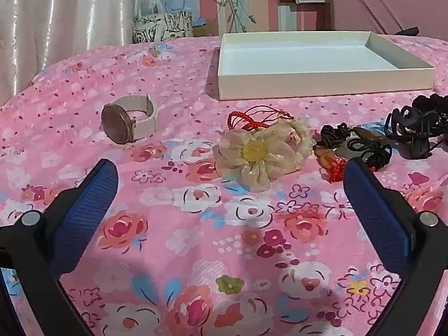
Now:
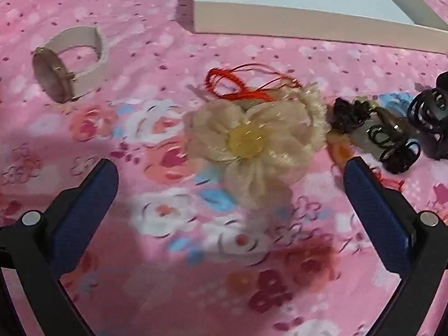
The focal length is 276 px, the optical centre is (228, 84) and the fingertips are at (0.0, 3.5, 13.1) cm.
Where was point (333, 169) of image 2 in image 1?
[321, 170]
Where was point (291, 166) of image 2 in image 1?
[285, 164]
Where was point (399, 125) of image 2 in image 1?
[377, 139]
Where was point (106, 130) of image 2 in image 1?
[158, 155]
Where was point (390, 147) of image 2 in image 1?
[365, 151]
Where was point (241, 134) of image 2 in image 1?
[250, 147]
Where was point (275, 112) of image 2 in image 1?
[271, 131]
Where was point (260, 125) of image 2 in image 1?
[262, 140]
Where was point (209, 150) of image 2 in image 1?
[229, 161]
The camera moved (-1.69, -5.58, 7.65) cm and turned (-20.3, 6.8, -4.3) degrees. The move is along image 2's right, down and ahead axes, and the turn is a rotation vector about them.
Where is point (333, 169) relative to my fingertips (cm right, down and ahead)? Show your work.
Same point in image 1: (321, 170)
Lens distortion: large, but it mostly cancels out here
Corrected for the turn = (321, 170) rotated by (20.3, -6.8, 4.3) degrees = (280, 74)
Disparity in y = 74 − 169 = -95 px
Pixels from centre = 74 − 84 = -10 px
Depth = (focal length × move down − pixels from centre × move ahead) / disparity = (276 × (-5.58) − (-10) × 7.65) / (-95) = (-1540.08 − (-76.5)) / (-95) = -1463.58 / (-95) = 15.4 cm
Right of the camera ≈ 6.4 cm
Down from the camera ≈ 5.2 cm
Offset = (right, down, depth) − fingertips = (6.4, 5.2, 15.4) − (0.0, 3.5, 13.1) = (6.4, 1.7, 2.3) cm
Between the fingers? no
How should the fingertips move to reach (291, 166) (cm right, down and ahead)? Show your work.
Same point in image 1: (285, 164)
Lens distortion: small
Corrected for the turn = (285, 164) rotated by (20.3, -6.8, 4.3) degrees = (247, 66)
Disparity in y = 66 − 166 = -100 px
Pixels from centre = 66 − 84 = -18 px
Depth = (focal length × move down − pixels from centre × move ahead) / disparity = (276 × (-5.58) − (-18) × 7.65) / (-100) = (-1540.08 − (-137.7)) / (-100) = -1402.38 / (-100) = 14.0 cm
Right of the camera ≈ 3.3 cm
Down from the camera ≈ 4.4 cm
Offset = (right, down, depth) − fingertips = (3.3, 4.4, 14.0) − (0.0, 3.5, 13.1) = (3.3, 0.9, 0.9) cm
Between the fingers? maybe
